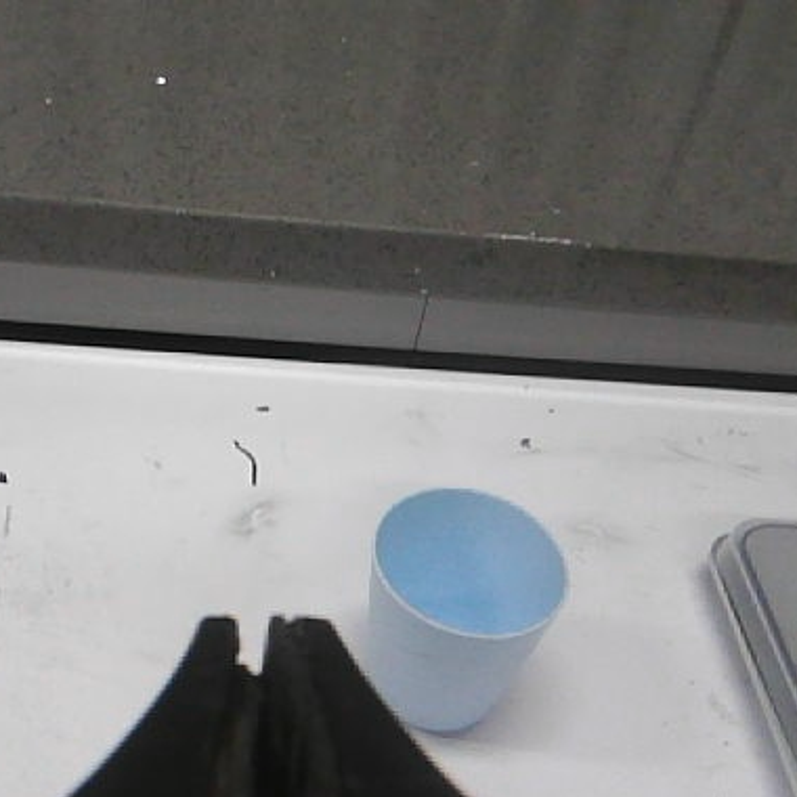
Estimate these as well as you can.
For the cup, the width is 7 centimetres.
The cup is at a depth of 45 centimetres.
